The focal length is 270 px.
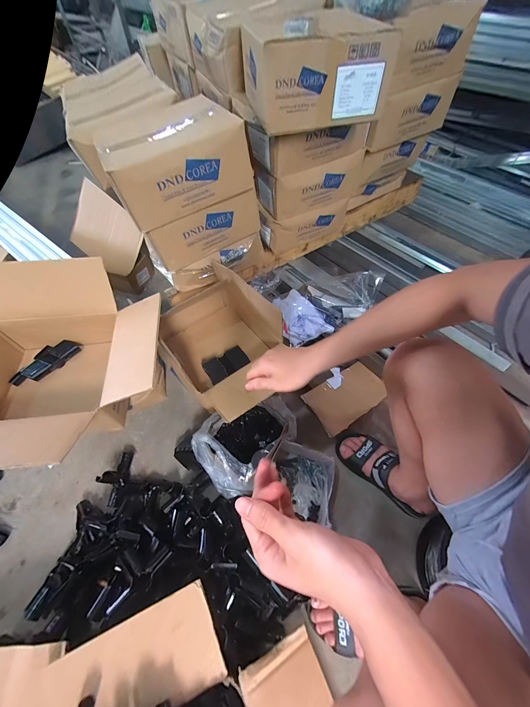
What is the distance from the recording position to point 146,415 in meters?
0.81

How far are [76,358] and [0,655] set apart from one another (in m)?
0.59

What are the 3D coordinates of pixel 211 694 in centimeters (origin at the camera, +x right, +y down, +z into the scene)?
(-8.1, 51.9, 40.7)

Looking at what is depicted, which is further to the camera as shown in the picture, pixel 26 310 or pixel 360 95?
pixel 26 310

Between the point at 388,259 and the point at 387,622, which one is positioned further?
the point at 388,259

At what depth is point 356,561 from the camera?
217 mm

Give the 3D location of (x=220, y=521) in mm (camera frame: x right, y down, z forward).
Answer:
(-98, 373, 596)

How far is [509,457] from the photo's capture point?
398mm

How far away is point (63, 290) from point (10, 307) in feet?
0.41

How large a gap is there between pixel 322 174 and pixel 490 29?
1.72 m

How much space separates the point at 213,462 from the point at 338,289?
63.8 centimetres

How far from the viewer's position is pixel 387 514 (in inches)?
26.10

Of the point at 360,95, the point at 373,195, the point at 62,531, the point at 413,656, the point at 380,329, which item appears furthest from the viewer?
the point at 373,195

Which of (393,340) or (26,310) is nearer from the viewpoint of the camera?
(393,340)

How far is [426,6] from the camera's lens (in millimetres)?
723

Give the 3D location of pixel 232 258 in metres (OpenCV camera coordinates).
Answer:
(-0.101, -0.295, 0.828)

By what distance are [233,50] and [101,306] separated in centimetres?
73.5

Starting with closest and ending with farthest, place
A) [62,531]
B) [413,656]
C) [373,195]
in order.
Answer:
[413,656]
[62,531]
[373,195]

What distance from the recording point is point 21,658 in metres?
0.43

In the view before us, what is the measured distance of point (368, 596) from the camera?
0.664ft

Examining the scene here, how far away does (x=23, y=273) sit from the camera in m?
0.62

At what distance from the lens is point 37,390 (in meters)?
0.71

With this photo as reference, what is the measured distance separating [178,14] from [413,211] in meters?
1.19
